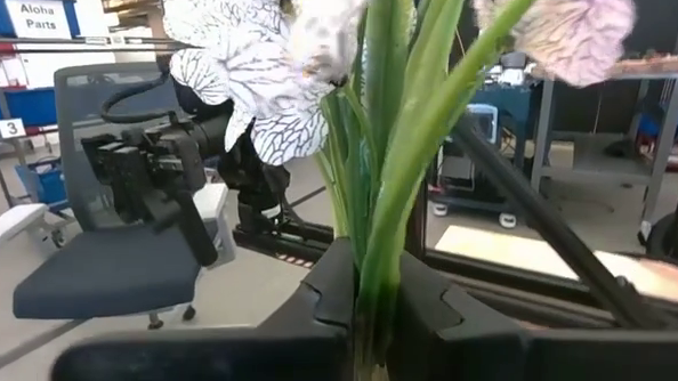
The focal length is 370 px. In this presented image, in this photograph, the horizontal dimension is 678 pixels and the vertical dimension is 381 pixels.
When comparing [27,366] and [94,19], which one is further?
[94,19]

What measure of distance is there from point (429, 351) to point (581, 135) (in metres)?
3.404

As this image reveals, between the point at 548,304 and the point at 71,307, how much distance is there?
1112 mm

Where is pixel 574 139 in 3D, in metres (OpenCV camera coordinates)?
(1.769, -0.381, 2.802)

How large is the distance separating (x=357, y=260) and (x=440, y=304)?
0.084ft

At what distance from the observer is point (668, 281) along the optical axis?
405 mm

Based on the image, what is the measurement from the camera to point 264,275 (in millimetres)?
1953

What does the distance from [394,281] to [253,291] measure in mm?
1860

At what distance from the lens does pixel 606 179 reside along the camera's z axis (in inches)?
82.41

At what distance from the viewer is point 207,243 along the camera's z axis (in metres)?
0.421

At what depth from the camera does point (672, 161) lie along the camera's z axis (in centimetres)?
297.0

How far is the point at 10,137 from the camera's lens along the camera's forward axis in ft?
7.407

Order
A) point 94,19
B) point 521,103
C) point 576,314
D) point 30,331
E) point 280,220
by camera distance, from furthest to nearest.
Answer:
point 94,19 → point 521,103 → point 30,331 → point 280,220 → point 576,314

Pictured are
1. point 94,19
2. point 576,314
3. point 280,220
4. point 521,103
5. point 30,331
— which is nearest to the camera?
point 576,314

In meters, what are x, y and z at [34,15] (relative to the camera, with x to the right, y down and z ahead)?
(-1.944, -1.119, 2.301)

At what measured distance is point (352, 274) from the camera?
0.080m

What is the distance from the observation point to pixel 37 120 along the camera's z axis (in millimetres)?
2363

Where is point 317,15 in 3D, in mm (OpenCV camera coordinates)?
(-5, -39, 83)

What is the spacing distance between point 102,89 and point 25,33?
1.714 metres

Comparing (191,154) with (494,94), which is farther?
(494,94)

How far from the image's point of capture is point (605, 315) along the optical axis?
0.348 metres

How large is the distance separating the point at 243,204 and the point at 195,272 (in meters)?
0.656

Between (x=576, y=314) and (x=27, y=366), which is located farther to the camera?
(x=27, y=366)
